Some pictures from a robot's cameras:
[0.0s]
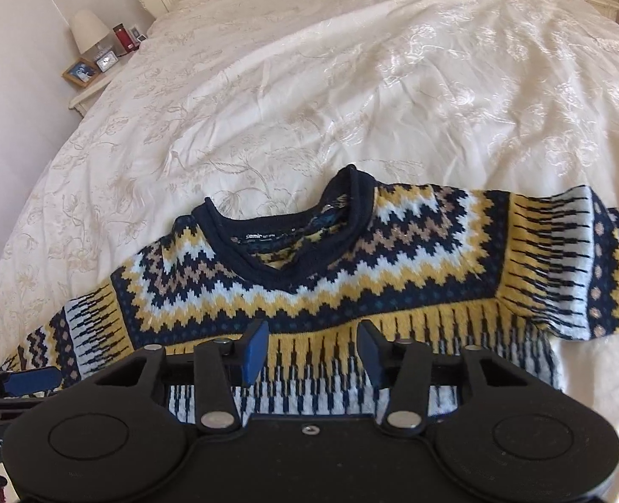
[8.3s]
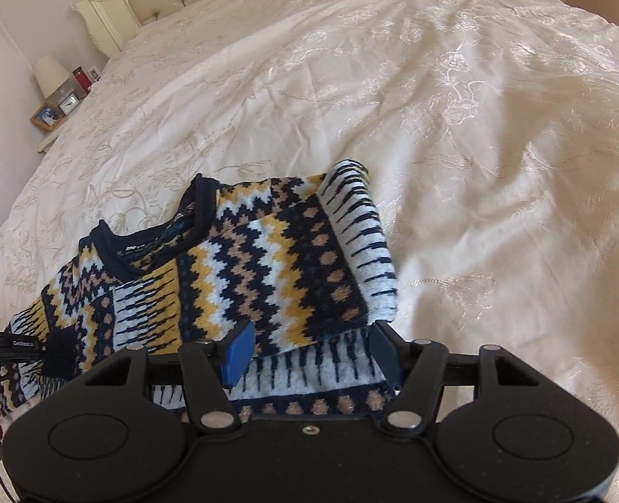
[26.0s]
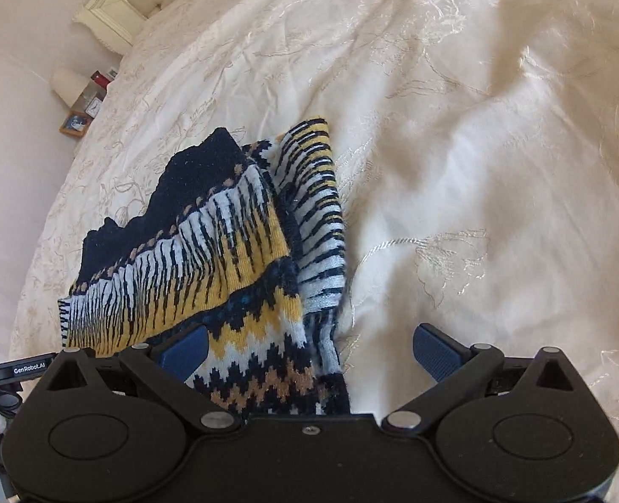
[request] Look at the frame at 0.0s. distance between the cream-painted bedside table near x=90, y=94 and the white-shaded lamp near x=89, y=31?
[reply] 39.4cm
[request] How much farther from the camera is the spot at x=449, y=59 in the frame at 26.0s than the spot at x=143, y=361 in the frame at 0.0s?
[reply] 10.1cm
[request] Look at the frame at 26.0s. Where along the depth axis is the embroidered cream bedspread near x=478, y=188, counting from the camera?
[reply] 15.1cm
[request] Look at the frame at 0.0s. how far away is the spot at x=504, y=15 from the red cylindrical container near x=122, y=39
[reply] 174.1cm
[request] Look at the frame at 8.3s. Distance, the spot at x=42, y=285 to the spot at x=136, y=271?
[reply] 22.1cm
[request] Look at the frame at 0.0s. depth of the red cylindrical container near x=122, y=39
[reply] 120.2cm
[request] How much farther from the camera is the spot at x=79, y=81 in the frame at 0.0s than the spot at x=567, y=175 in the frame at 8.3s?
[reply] 101.5cm
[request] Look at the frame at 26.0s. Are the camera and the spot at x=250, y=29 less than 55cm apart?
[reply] yes
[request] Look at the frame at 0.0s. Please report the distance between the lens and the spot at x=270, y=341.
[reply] 26.1cm
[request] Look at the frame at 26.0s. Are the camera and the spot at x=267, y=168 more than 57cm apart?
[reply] no
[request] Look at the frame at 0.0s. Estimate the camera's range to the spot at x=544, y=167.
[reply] 25.3cm
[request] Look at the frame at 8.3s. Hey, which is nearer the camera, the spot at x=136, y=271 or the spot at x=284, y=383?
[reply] the spot at x=284, y=383
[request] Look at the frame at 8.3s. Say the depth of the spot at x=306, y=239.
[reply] 24.9cm
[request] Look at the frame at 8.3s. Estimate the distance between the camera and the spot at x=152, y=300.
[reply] 26.7cm
